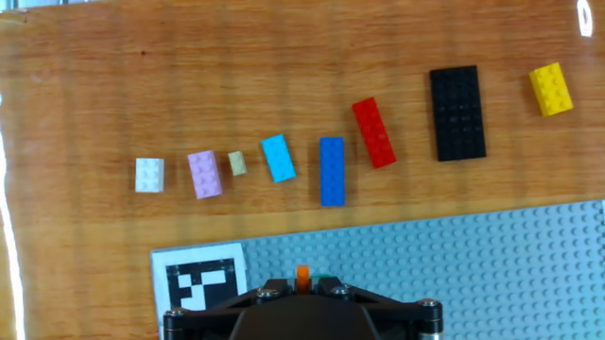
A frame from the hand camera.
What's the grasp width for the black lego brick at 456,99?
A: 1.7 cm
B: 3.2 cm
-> B
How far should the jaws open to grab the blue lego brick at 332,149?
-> 1.7 cm
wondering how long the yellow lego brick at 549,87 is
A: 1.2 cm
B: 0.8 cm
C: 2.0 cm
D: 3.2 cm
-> D
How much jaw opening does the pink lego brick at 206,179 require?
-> 1.9 cm
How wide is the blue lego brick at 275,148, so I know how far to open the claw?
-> 1.6 cm
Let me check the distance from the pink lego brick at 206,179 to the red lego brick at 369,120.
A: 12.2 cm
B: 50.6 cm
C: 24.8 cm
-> A
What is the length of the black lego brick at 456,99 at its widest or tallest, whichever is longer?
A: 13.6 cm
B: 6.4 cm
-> B
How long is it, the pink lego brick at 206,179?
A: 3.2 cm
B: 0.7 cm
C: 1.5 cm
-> A
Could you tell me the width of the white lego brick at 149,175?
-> 1.9 cm
